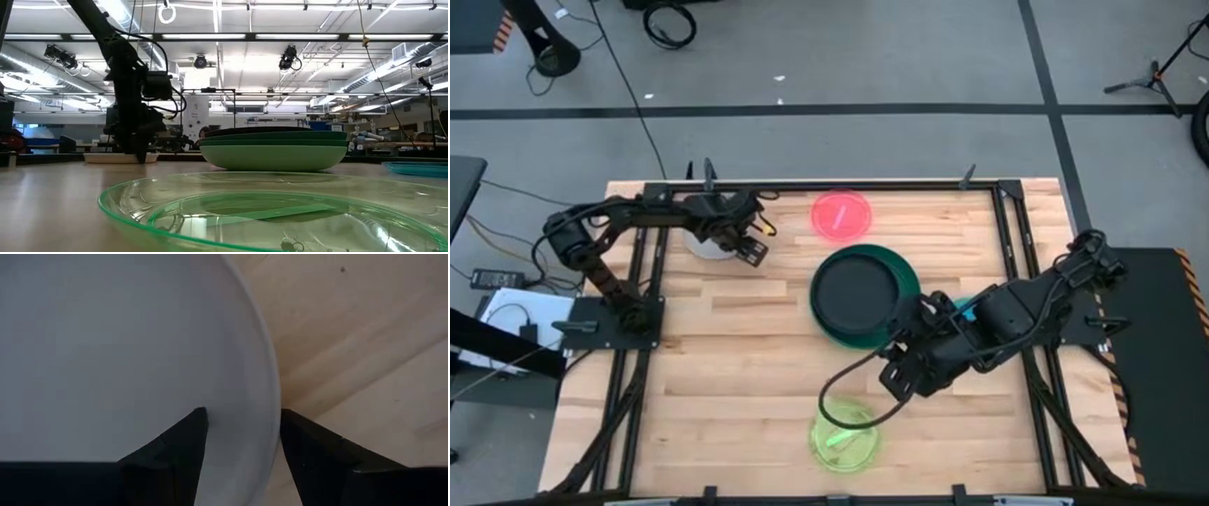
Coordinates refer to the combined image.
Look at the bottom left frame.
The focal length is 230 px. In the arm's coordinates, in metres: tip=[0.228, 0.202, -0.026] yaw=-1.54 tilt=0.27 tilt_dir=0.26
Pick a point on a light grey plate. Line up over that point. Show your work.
Light grey plate: at (120, 345)
Where the gripper would land: (246, 421)
Error right in the picture ≈ -0.057 m
Error up in the picture ≈ 0.036 m
Picture right, in the arm's axes = (cos(yaw), sin(yaw)) = (cos(-1.54), sin(-1.54)) = (0.031, -1.000)
Picture up, in the arm's axes = (-sin(yaw), cos(yaw)) = (1.000, 0.031)
Move = error right × picture right + error up × picture up = -0.057 × (0.031, -1.000) + 0.036 × (1.000, 0.031) = (0.034, 0.058) m
Goal = tip + move = (0.228, 0.202) + (0.034, 0.058) = (0.262, 0.260) m
Length of the move = √(0.034² + 0.058²) = 0.067 m
Lined up to begin with (within 0.02 m)? 0.067 ≥ 0.02, so no
